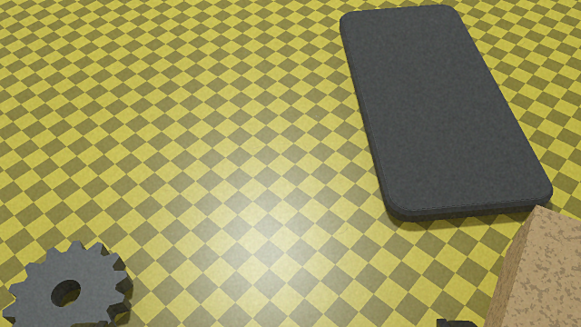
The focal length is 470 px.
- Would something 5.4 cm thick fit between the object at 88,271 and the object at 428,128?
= Yep.
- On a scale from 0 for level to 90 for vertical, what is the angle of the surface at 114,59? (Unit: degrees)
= 0
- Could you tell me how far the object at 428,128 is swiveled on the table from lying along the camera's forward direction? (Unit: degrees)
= 3
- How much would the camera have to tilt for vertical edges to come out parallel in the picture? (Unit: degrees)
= 51
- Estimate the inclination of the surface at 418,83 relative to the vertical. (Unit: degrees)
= 90
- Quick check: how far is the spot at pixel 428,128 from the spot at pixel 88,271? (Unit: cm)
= 15.8
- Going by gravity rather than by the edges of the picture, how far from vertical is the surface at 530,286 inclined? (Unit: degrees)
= 90
